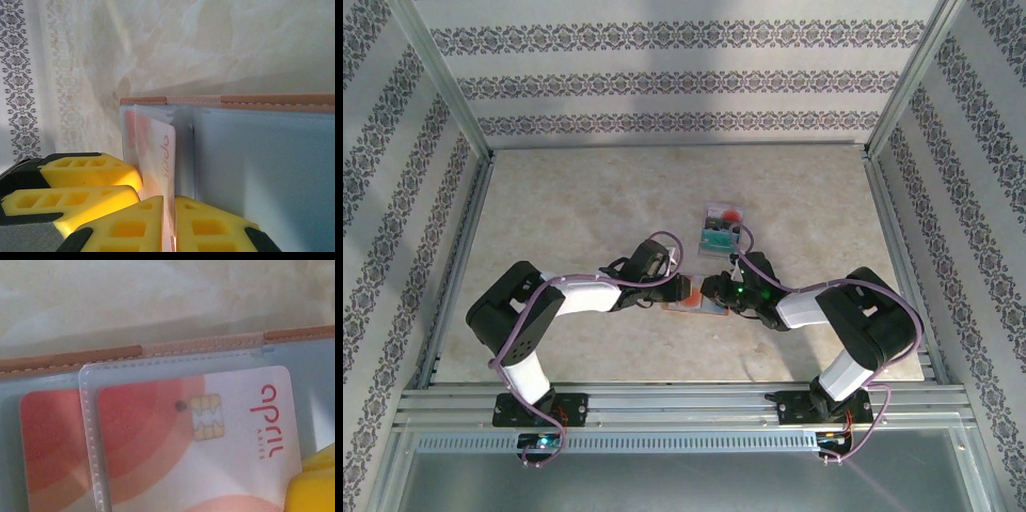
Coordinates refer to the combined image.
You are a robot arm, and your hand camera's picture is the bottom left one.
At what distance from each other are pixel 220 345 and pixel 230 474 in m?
0.046

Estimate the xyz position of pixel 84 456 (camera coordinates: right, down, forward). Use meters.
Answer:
(-0.019, 0.016, 0.088)

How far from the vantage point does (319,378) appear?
0.136 m

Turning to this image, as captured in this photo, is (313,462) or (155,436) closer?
(155,436)

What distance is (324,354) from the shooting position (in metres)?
0.140

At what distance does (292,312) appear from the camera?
14.8 centimetres

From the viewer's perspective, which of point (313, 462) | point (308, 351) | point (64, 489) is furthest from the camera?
point (308, 351)

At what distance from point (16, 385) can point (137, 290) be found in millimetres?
45

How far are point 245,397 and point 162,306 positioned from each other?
0.038m

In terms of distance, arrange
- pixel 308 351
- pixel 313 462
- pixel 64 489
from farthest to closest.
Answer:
pixel 308 351, pixel 313 462, pixel 64 489

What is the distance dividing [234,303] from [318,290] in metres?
0.047

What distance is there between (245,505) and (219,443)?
1.9 centimetres

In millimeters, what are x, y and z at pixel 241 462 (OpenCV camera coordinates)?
(20, 20, 102)

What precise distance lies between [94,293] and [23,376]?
1.19 inches

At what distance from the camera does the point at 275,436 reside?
10.7 centimetres

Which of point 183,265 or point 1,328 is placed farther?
point 183,265

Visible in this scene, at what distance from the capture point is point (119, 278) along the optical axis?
11.2cm

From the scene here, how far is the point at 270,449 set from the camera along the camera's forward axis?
4.18 inches

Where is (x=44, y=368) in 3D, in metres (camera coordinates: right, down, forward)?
(-0.030, -0.004, 0.098)

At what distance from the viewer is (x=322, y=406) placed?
134 mm

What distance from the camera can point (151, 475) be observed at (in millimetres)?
93

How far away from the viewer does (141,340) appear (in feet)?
0.373

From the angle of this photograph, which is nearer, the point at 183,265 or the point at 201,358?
the point at 201,358
